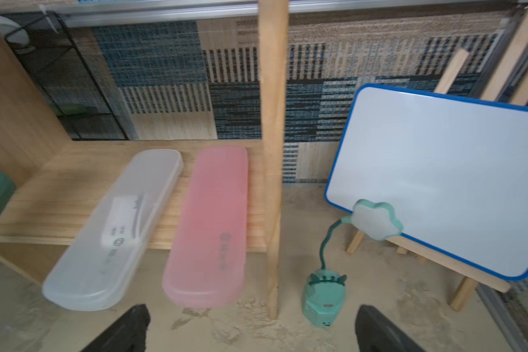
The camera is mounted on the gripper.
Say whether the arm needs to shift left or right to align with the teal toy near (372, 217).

Right.

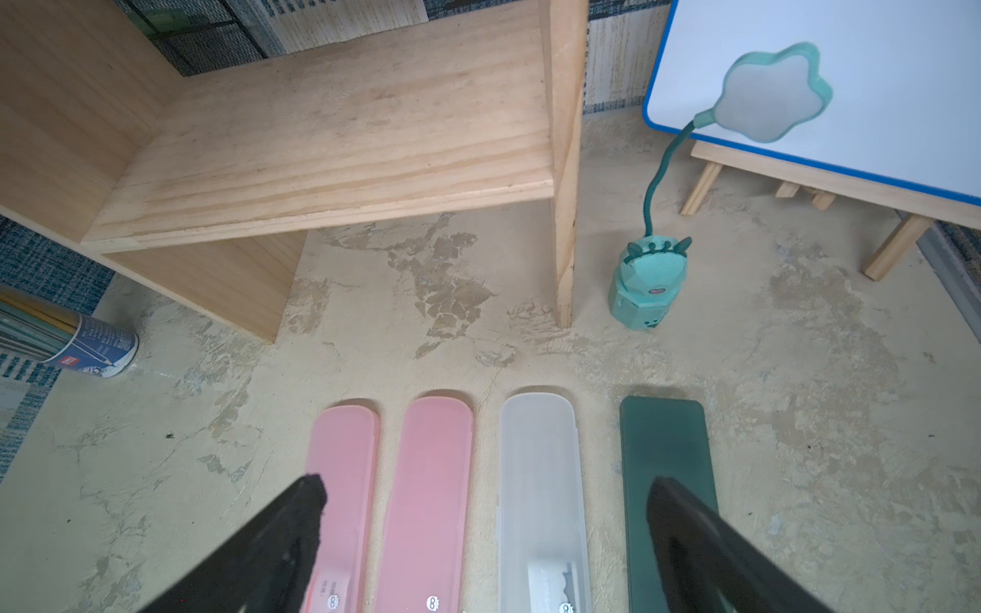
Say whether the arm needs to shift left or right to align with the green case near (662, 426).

Right.

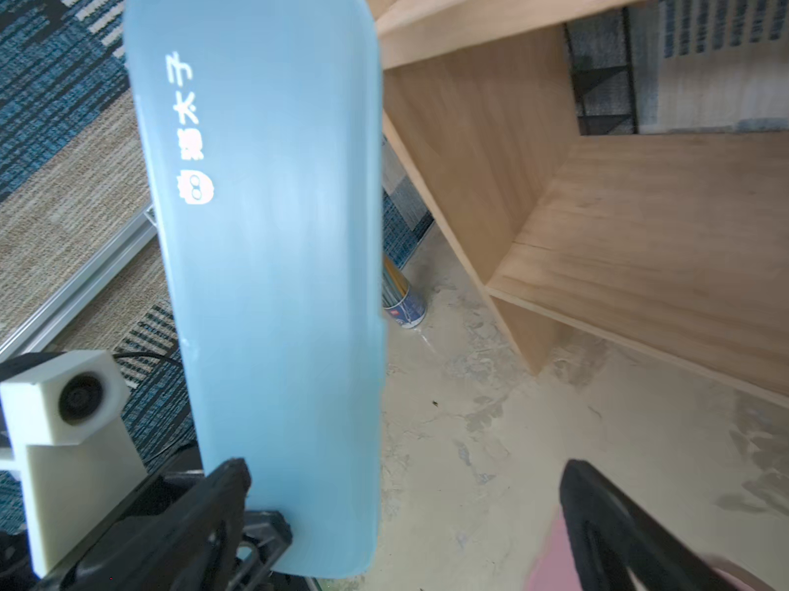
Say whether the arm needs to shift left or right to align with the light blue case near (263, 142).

Left.

